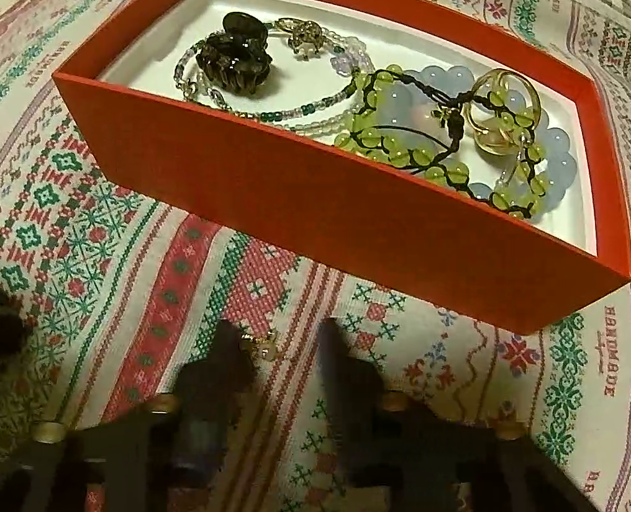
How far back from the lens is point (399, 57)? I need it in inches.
5.1

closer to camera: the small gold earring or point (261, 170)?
point (261, 170)

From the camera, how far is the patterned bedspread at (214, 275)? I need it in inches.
4.9

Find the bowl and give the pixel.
not in view

